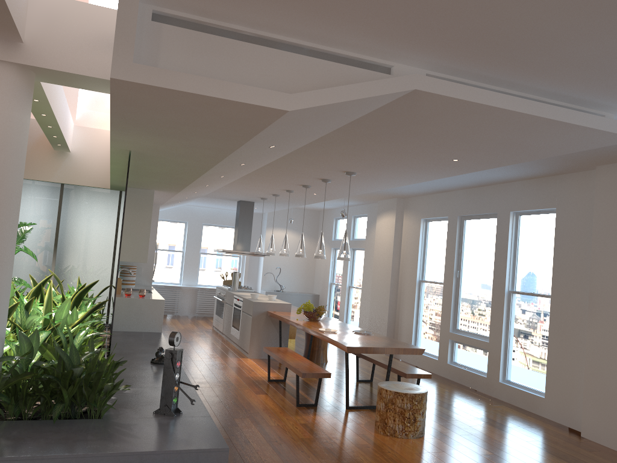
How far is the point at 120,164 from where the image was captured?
5122mm

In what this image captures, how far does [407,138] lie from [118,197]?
4.93 m

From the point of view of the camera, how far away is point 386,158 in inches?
200

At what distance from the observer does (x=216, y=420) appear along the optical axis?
4.81 meters

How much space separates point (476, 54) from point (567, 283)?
12.3ft

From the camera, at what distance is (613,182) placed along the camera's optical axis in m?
5.23

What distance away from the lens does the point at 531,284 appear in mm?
6432

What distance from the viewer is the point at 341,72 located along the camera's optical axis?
303 centimetres

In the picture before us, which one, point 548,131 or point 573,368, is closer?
point 548,131

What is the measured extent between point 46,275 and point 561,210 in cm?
653

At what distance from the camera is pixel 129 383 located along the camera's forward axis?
4392 millimetres

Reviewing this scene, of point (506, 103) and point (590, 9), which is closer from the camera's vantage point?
point (590, 9)

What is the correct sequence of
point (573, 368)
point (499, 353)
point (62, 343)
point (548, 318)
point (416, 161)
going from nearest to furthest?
point (62, 343) → point (416, 161) → point (573, 368) → point (548, 318) → point (499, 353)

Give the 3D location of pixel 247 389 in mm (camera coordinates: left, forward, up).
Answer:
(684, 6034, -1779)

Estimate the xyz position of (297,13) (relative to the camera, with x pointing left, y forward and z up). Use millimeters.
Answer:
(55, 2628, 1071)

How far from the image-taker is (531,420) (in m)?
5.73

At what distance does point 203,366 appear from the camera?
7.00 metres

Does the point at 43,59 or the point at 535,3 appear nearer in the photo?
the point at 535,3

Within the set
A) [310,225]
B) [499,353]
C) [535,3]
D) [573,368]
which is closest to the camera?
[535,3]

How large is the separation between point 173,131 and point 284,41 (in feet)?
3.35

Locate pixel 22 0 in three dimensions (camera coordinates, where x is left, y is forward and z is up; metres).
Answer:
(1.71, 3.19, 1.38)

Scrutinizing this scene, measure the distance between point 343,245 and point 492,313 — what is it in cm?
236

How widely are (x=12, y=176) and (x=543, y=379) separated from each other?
565cm
